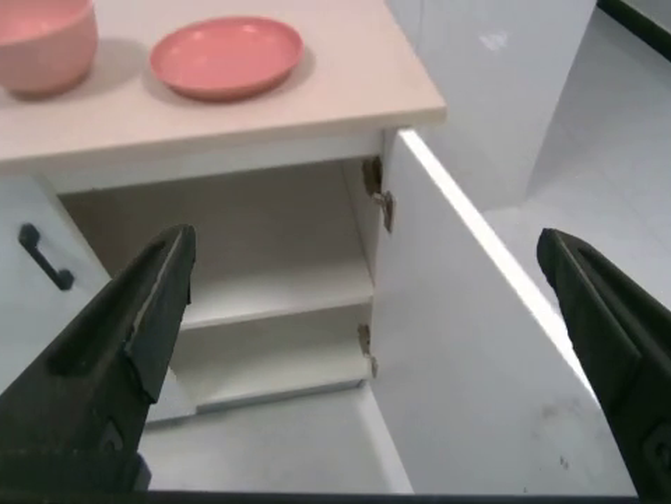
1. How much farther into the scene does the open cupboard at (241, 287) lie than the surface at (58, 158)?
My estimate is 34.8 centimeters.
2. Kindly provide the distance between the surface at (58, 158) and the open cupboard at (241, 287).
Roughly 39.0 centimeters.
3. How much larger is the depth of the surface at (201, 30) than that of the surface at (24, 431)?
The surface at (201, 30) is 47.9 centimeters farther back.
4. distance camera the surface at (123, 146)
It's 42.7 centimeters away.
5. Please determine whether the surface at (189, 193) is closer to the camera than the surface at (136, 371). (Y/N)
N
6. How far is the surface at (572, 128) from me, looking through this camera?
Roughly 168.7 centimeters from the viewpoint.
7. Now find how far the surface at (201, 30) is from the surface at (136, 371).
Roughly 55.4 centimeters.
